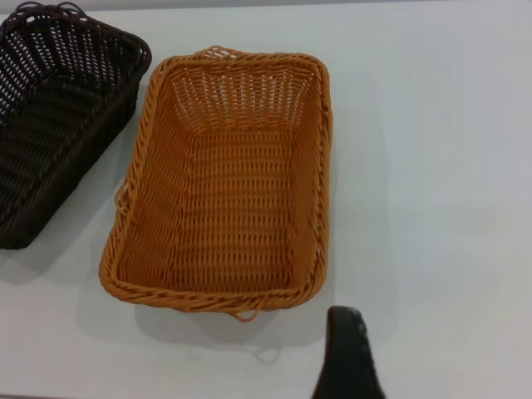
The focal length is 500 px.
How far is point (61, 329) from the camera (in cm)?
49.0
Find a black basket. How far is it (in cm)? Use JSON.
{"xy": [57, 107], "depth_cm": 62.9}
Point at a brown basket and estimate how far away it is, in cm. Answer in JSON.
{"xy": [224, 191], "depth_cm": 54.7}
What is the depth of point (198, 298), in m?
0.414
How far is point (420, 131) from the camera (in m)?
0.566
